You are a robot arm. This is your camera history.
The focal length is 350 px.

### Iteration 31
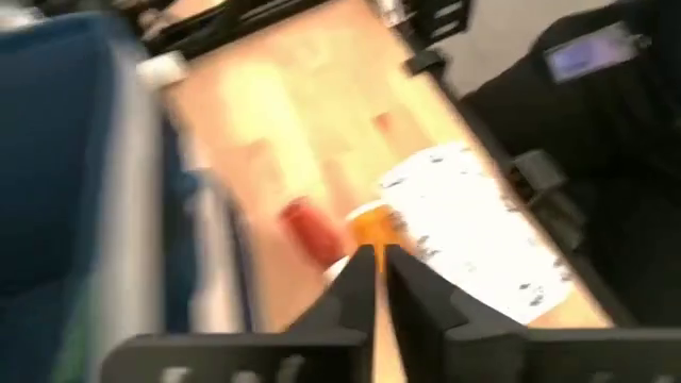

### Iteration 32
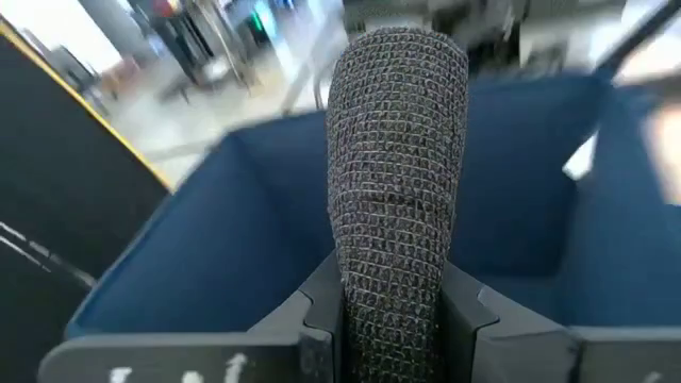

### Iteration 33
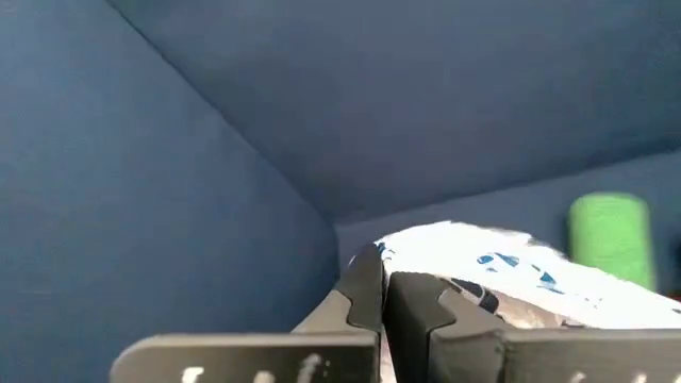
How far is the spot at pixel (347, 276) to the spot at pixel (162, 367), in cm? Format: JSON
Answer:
{"result_cm": 5}
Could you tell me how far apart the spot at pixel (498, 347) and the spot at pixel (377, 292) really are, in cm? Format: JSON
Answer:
{"result_cm": 4}
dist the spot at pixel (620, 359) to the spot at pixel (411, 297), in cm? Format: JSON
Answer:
{"result_cm": 4}
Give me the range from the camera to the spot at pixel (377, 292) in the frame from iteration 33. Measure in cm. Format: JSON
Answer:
{"result_cm": 7}
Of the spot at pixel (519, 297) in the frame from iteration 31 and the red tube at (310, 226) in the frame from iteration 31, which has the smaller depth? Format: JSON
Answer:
{"result": "spot at pixel (519, 297) in the frame from iteration 31"}
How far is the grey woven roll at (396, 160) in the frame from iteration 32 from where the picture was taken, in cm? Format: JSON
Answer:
{"result_cm": 8}
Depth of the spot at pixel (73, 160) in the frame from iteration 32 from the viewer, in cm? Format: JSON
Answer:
{"result_cm": 154}
